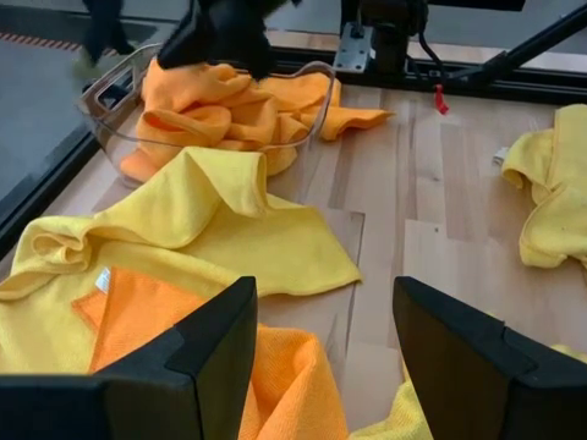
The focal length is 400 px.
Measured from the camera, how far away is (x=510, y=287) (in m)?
0.374

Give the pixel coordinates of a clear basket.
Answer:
(306,122)

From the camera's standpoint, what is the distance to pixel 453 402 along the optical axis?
0.246 feet

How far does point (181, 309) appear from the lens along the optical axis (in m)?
0.344

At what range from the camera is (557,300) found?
36.4cm

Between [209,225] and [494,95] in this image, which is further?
[494,95]

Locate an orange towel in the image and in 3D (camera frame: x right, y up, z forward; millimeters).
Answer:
(262, 379), at (-23, -118, 290)

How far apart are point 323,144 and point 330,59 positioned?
224 millimetres

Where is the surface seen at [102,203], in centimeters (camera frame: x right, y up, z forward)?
(-22.2, 1.9, 45.6)

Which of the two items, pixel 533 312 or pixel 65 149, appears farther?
pixel 65 149

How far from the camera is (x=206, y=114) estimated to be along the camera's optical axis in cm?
41.5

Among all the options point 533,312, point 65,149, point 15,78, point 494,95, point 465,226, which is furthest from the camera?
point 15,78

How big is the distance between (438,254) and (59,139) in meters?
2.147

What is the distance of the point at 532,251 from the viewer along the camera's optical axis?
37.6 centimetres

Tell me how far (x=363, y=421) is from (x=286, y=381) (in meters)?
0.066

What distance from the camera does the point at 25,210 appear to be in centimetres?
42.6

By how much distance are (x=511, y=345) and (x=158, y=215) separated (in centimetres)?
38.2

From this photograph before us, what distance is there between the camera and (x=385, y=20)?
0.561 metres

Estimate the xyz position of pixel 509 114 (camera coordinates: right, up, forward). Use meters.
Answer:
(0.313, 0.153, 0.573)
